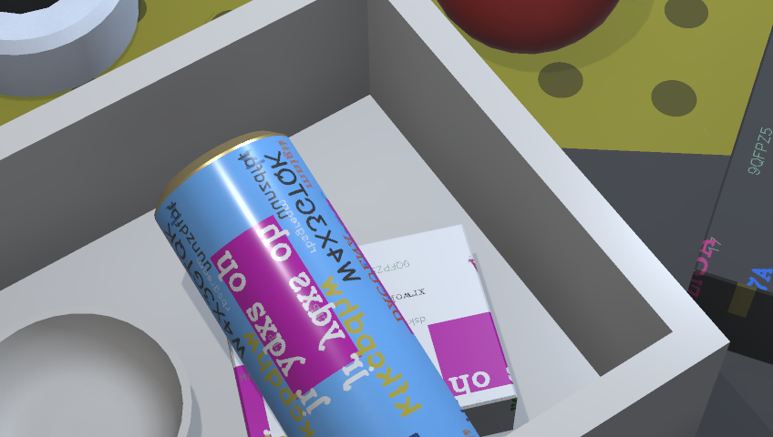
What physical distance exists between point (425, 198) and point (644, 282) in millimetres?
126

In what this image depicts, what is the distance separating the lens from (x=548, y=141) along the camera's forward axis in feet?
1.765

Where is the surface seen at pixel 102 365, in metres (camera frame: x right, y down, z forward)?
(-0.101, 0.052, 0.569)

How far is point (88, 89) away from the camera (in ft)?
1.808

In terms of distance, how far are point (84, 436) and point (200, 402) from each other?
0.042 meters

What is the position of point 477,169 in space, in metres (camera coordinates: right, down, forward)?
(0.033, -0.018, 0.577)

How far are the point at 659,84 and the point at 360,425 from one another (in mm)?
221

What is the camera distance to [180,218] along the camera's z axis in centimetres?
52.4

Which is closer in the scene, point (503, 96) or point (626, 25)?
point (503, 96)

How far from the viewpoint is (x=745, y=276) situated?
0.543 meters

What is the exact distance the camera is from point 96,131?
0.554 meters

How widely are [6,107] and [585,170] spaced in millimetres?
231

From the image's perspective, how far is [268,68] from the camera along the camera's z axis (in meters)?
0.586

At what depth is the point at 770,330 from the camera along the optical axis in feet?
1.830

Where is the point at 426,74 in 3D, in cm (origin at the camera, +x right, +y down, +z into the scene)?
(1.4, -5.2, 57.5)

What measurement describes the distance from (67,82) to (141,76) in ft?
0.303

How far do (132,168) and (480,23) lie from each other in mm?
144

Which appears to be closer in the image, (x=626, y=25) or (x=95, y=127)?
(x=95, y=127)

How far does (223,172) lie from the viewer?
1.701 ft

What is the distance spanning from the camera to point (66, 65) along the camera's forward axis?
62.8cm

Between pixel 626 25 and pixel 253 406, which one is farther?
pixel 626 25
